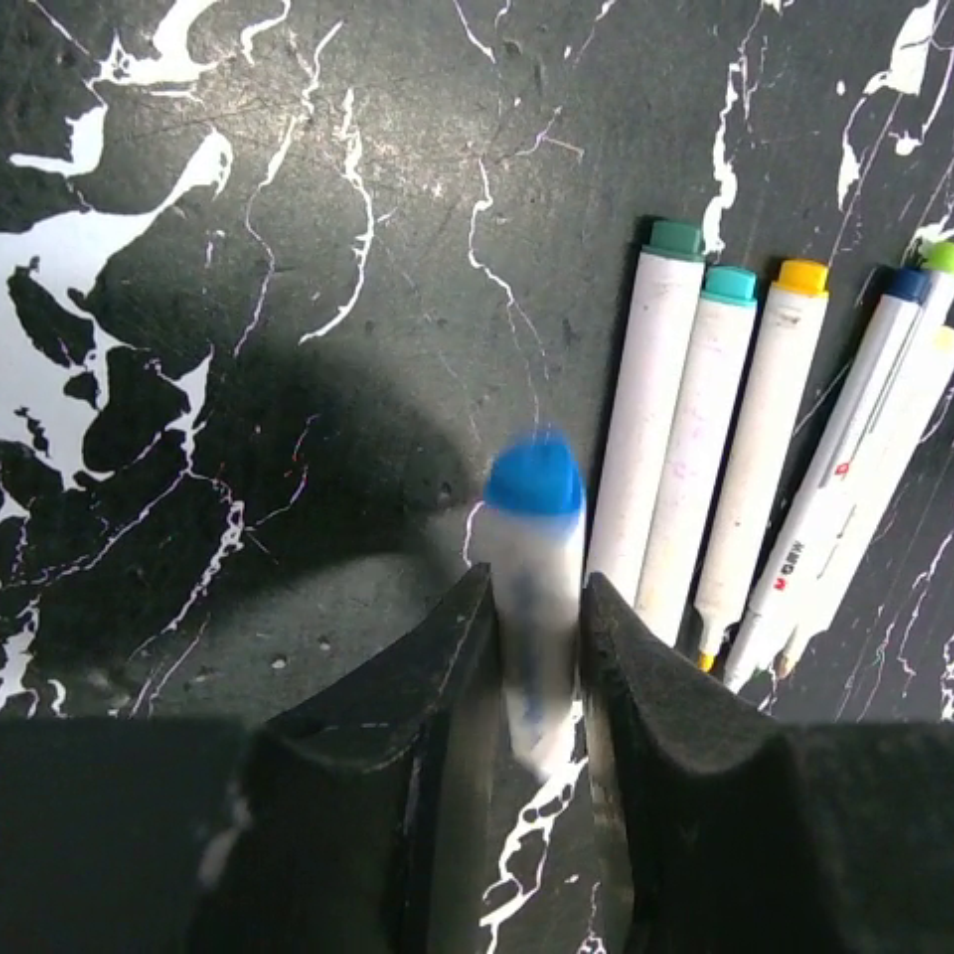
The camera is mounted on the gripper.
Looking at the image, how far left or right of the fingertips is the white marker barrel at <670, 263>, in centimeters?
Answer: 2.5 to the right
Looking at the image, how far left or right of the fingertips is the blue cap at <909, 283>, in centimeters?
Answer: 9.3 to the right
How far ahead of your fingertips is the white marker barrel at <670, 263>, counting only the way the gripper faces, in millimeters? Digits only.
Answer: 50
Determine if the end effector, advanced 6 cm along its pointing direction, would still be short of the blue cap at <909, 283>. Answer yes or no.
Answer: yes
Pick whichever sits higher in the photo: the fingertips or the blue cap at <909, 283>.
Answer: the blue cap at <909, 283>
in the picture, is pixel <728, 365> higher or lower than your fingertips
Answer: higher
